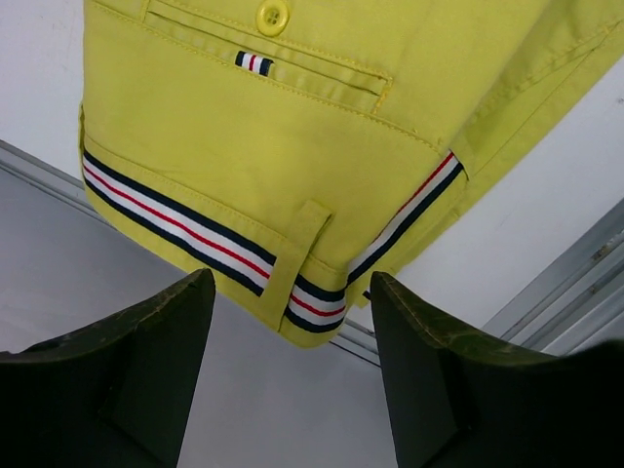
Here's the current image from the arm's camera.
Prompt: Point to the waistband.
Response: [297, 283]

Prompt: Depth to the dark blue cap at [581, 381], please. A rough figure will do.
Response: This photo doesn't show any dark blue cap.

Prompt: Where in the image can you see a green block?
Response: The camera can't see the green block from here.

